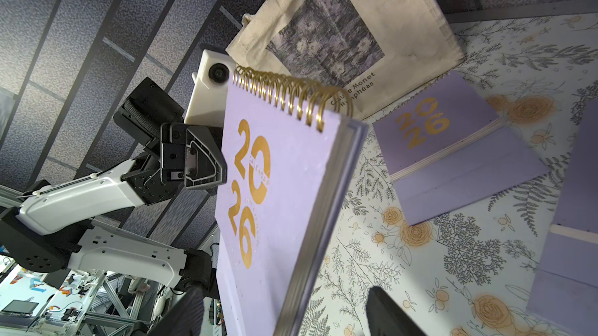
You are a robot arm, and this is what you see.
For alignment with the lilac cover at (468, 112), how should the TCP move sideways and vertically in the tool frame?

10.1 inches to the right; 0.8 inches up

My fingers vs the lilac calendar at (455, 156): how far apart, left to right?

9.5 inches to the right

How far does the hand have to reach forward to get level with the lilac cover at (468, 112)?

Around 10.0 inches

how far till the fingertips are even with the lilac calendar at (455, 156)

Around 9.0 inches

